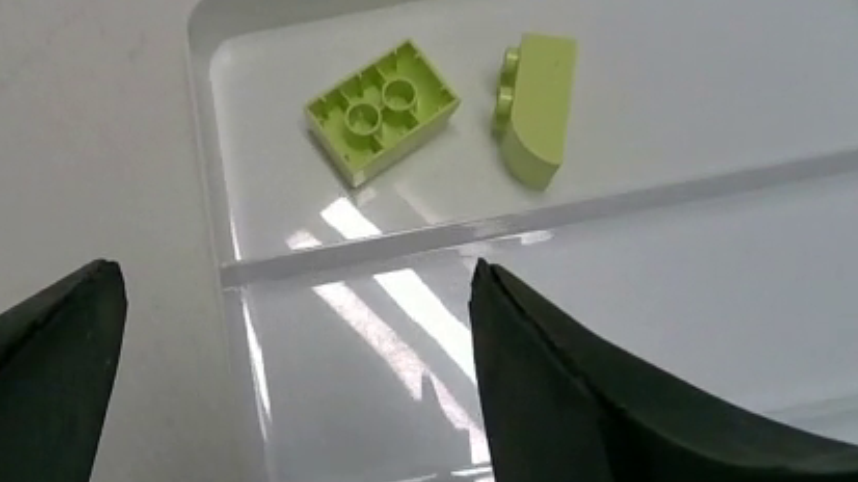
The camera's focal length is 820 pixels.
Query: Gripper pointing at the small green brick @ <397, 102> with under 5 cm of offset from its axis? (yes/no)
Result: No
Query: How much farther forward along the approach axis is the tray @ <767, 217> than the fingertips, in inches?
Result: Approx. 4 in
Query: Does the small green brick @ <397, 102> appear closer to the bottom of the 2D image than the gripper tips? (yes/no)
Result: No
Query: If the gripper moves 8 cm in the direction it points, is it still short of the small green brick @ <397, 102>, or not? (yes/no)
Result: Yes
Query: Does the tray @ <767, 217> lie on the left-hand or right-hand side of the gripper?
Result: Right
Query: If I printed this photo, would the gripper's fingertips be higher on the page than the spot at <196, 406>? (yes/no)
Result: Yes
